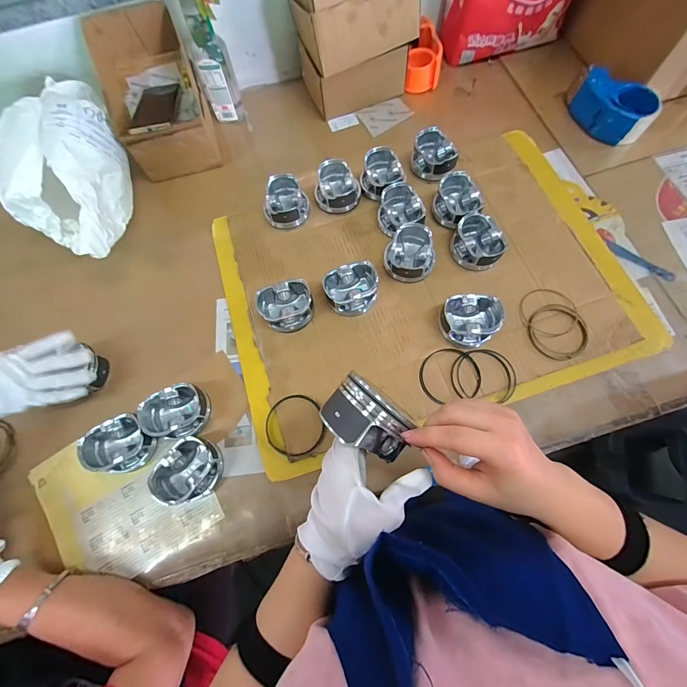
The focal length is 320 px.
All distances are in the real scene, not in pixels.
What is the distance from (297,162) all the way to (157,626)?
98.2 cm

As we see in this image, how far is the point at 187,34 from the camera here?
0.571 metres

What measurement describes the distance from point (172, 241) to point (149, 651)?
0.603 meters

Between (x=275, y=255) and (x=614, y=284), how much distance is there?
57.6 cm

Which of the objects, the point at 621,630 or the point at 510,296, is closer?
the point at 621,630

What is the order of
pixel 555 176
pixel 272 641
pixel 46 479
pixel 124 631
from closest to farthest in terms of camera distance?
pixel 272 641 → pixel 124 631 → pixel 46 479 → pixel 555 176

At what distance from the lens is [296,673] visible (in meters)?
0.196

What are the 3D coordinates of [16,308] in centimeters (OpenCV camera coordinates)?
(-56.3, -6.0, 55.5)

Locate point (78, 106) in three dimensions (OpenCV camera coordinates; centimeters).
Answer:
(-43.2, -38.7, 52.5)

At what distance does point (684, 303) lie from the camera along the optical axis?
1.694 ft

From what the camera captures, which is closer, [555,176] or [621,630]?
[621,630]

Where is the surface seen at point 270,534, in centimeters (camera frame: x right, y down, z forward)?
(-10.1, 26.3, 44.5)

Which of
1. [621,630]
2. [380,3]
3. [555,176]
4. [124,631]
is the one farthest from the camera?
[555,176]

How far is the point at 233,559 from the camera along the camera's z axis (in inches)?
17.14

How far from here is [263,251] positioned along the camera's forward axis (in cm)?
58.6

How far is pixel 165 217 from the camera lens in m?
0.624

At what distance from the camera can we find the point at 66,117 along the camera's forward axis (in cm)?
50.3

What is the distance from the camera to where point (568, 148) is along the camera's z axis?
24.82 inches

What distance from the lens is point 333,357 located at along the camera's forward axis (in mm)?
517

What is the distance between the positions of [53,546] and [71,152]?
574 mm

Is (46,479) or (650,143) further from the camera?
(650,143)

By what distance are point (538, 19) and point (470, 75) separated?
5.32 inches

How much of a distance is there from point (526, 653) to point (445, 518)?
4.18 inches
